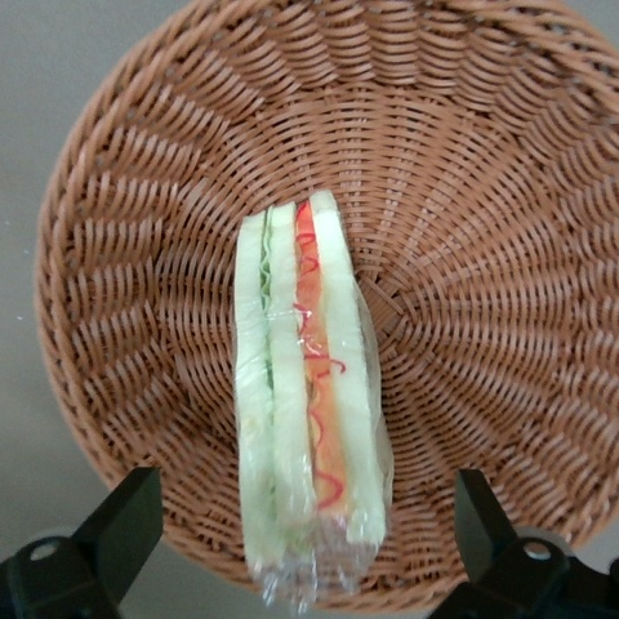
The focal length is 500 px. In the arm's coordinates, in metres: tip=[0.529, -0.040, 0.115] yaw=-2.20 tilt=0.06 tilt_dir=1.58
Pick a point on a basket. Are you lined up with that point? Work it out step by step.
Basket: pixel (539, 258)
Going straight down, the gripper lands at: (312, 472)
Offset right in the image ≈ 0.102 m
Offset up in the image ≈ 0.061 m
Image right, in the arm's axes = (cos(yaw), sin(yaw)) = (cos(-2.20), sin(-2.20)) = (-0.589, -0.808)
Image up, in the arm's axes = (-sin(yaw), cos(yaw)) = (0.808, -0.589)
Move = offset right × image right + offset up × image up = 0.102 × (-0.589, -0.808) + 0.061 × (0.808, -0.589) = (-0.011, -0.118) m
New position = tip + move = (0.529, -0.040) + (-0.011, -0.118) = (0.518, -0.158) m
Distance to move = √((-0.011)² + (-0.118)²) = 0.119 m
Lined up (within 0.02 m)? 0.119 ≥ 0.02, so no
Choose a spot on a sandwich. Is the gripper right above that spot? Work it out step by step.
Sandwich: pixel (308, 401)
Going straight down, the gripper lands at: (312, 472)
Offset right in the image ≈ -0.002 m
Offset up in the image ≈ 0.018 m
Image right, in the arm's axes = (cos(yaw), sin(yaw)) = (cos(-2.20), sin(-2.20)) = (-0.589, -0.808)
Image up, in the arm's axes = (-sin(yaw), cos(yaw)) = (0.808, -0.589)
Move = offset right × image right + offset up × image up = -0.002 × (-0.589, -0.808) + 0.018 × (0.808, -0.589) = (0.016, -0.009) m
New position = tip + move = (0.529, -0.040) + (0.016, -0.009) = (0.545, -0.049) m
Distance to move = √(0.016² + (-0.009)²) = 0.018 m
Lined up (within 0.02 m)? 0.018 < 0.02, so yes
